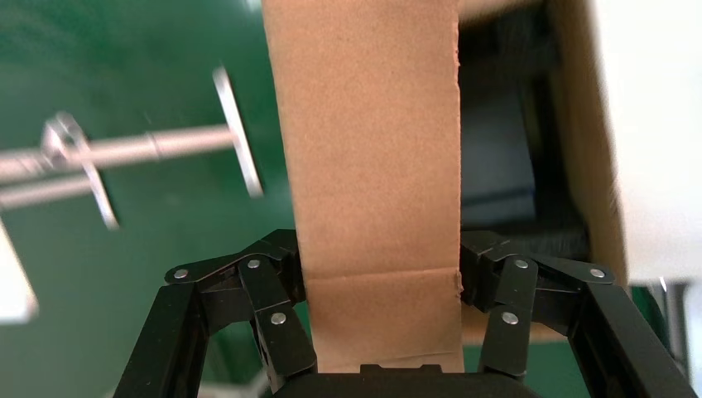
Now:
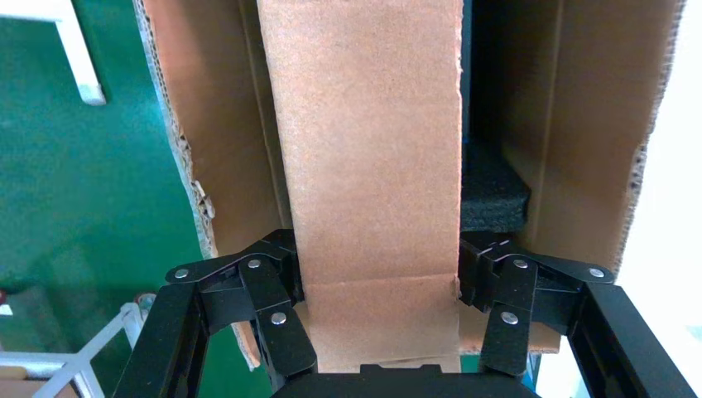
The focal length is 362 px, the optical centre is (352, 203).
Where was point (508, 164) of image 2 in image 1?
[570, 206]
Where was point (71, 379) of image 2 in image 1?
out of view
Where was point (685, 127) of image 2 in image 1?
out of view
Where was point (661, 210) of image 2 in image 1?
out of view
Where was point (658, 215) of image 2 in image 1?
out of view
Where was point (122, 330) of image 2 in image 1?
hidden
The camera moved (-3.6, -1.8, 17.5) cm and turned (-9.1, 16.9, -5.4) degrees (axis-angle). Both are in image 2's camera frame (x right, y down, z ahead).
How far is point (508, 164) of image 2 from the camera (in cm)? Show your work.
In image 1: (570, 206)
Lens distortion: small
Without the rotation = (570, 206) rotated by (9.1, -16.9, 5.4) degrees = (446, 164)
Shift in x = 446 − 508 = -62 px
Pixels from centre = 446 − 352 = 94 px
Depth = (focal length × move right − pixels from centre × move ahead) / shift = (362 × (-3.6) − 94 × 17.5) / (-62) = (-1303.2 − 1645) / (-62) = -2948.2 / (-62) = 47.6 cm
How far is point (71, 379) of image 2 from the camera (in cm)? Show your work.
In image 1: out of view, so can't triangulate
Depth by eye ≈ 102.8 cm
